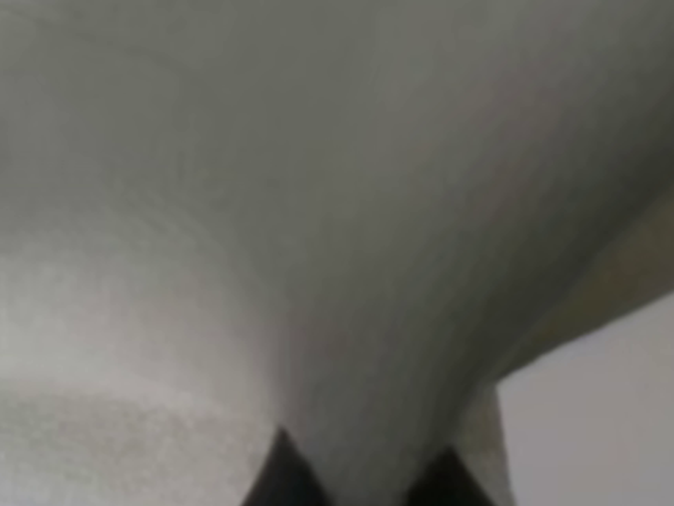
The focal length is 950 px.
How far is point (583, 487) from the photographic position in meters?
0.17

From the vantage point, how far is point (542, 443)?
0.531 feet

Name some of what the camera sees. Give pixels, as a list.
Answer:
- cloth [307,153]

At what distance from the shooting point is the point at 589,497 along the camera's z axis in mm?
167

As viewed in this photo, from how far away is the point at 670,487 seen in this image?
0.17 metres
